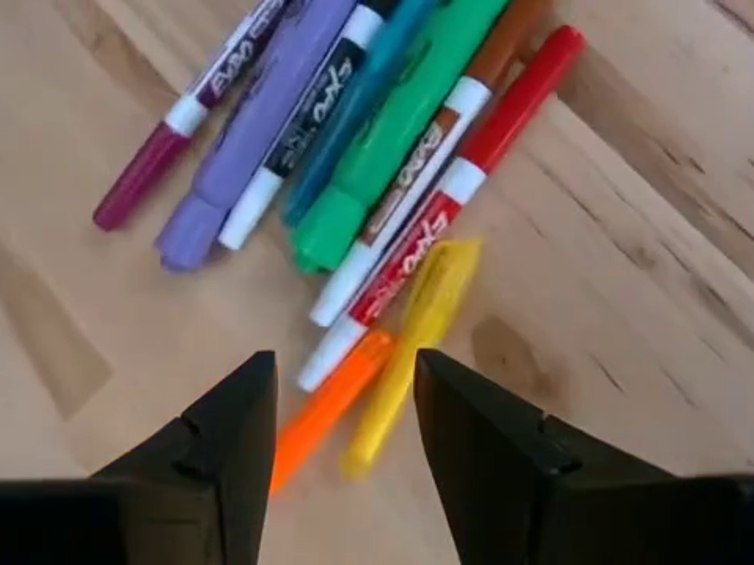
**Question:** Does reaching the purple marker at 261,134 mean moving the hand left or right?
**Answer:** Left

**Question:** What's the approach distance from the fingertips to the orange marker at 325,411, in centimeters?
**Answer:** 4.9 centimeters

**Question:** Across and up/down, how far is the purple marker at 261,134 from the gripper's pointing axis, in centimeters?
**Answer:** Left 2.4 centimeters, up 4.3 centimeters

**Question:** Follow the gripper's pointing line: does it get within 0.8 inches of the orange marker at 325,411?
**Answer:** No

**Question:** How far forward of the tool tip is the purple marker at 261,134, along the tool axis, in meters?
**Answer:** 0.078 meters

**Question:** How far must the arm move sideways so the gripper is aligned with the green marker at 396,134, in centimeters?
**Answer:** Right 1.8 centimeters

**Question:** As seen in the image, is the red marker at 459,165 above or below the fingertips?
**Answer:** Above

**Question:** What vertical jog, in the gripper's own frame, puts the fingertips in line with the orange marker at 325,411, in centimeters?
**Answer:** Down 4.5 centimeters

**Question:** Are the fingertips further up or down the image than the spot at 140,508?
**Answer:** Up

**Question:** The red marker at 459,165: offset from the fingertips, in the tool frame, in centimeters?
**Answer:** Right 3.7 centimeters, up 3.5 centimeters, forward 6.3 centimeters

